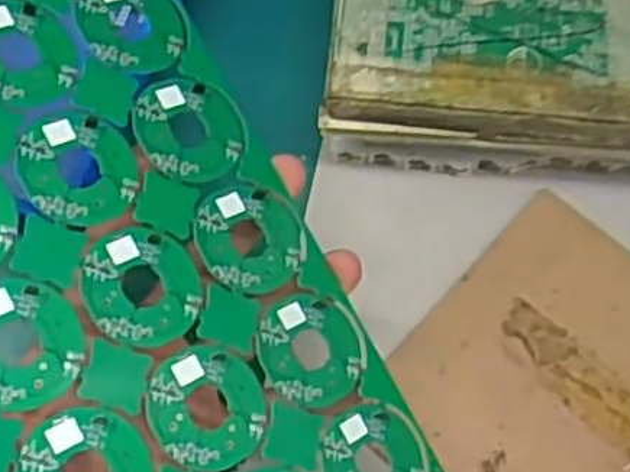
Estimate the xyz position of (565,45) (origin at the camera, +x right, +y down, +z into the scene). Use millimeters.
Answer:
(96, -73, 362)

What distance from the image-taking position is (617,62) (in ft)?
1.186

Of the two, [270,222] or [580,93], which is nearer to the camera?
[270,222]

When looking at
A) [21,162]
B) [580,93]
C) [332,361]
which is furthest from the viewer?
[580,93]

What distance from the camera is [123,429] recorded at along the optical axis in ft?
0.878

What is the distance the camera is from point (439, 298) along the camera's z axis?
1.270 feet

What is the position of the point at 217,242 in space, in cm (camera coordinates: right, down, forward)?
(-3.2, 0.2, 30.6)

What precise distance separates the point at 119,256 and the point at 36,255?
0.084 feet

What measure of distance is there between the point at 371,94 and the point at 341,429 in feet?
0.429

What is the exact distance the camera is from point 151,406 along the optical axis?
0.907 feet

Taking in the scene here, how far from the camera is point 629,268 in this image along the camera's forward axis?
38.6cm

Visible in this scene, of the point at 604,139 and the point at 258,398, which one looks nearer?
the point at 258,398

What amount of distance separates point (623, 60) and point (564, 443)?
0.496 feet

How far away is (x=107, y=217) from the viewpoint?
290mm

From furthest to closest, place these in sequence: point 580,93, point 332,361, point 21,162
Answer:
point 580,93, point 332,361, point 21,162

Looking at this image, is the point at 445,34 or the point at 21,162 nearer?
the point at 21,162

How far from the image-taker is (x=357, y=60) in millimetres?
360

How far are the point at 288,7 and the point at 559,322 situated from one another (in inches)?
7.70

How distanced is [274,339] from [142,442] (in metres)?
0.057

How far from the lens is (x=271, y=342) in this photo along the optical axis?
0.992 ft

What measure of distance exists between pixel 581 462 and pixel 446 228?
11.0 cm

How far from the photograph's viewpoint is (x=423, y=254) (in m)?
0.394

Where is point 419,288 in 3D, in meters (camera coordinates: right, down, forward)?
(0.044, 0.022, 0.390)
